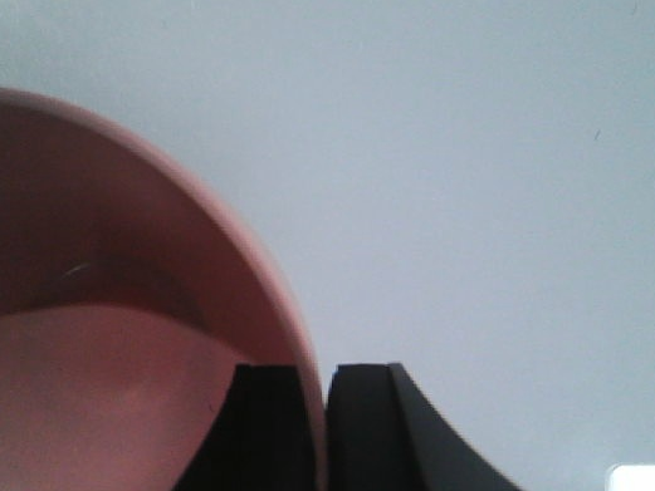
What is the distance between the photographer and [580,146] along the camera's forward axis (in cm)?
35.9

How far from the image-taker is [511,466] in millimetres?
325

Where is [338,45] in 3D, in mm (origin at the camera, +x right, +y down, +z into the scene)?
(6, -104, 323)

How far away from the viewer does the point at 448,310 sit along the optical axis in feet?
1.07

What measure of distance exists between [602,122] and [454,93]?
0.09 m

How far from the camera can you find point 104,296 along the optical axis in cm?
17.3

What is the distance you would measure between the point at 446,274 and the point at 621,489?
0.15 m

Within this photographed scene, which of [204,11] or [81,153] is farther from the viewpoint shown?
[204,11]

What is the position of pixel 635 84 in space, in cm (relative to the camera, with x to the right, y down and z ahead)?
(18.1, -9.5, 37.4)

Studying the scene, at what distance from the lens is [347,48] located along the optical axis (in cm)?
32.4

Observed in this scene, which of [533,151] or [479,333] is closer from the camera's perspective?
[479,333]

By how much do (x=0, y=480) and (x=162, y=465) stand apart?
0.04 metres

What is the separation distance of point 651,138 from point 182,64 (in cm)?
27.2

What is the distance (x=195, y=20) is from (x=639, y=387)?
0.31m

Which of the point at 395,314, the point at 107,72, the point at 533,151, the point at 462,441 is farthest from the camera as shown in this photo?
the point at 533,151

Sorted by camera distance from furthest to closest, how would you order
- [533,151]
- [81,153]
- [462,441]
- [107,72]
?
[533,151] > [107,72] > [81,153] > [462,441]

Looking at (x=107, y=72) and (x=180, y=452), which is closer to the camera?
(x=180, y=452)

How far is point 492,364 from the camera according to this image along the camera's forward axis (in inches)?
12.94

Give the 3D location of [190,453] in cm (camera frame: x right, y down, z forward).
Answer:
(-3.7, 5.6, 16.5)

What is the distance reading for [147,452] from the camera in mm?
167

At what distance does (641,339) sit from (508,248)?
9.5 centimetres

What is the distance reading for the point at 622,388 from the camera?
0.35 metres

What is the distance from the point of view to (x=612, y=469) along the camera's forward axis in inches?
13.43
